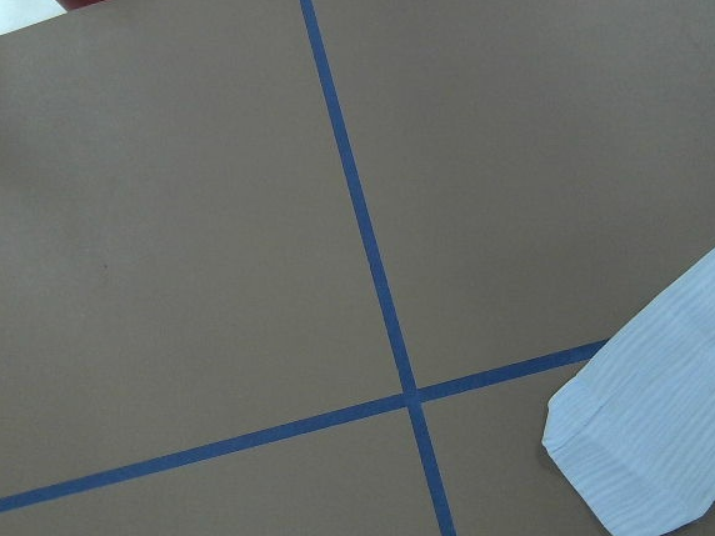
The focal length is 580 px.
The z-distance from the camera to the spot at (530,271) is 16.6 inches.
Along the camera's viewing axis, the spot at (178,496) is 16.6 inches out.
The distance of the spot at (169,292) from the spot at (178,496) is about 5.9 inches.
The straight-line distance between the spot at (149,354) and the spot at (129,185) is 5.5 inches.
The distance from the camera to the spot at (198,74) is 19.2 inches.
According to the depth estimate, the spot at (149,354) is 17.5 inches from the camera.
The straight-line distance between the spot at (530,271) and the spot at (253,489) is 9.9 inches.
